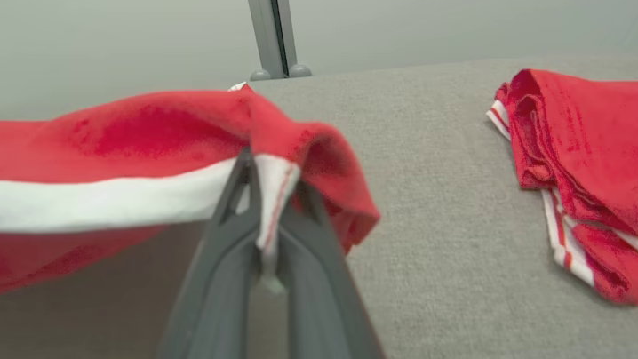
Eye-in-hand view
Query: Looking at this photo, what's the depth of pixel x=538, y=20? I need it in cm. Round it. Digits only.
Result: 68
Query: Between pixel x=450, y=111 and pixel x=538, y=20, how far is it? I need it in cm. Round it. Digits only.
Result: 44
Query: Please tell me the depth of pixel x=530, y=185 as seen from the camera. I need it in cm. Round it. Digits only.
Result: 28
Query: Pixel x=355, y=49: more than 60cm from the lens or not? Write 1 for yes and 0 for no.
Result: 1
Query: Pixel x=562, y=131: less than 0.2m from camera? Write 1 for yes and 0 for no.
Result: 0
